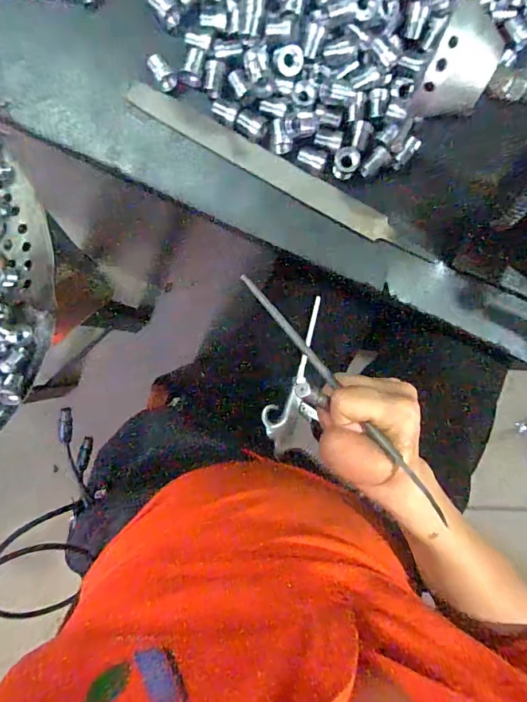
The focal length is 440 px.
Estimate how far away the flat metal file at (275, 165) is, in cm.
38.7
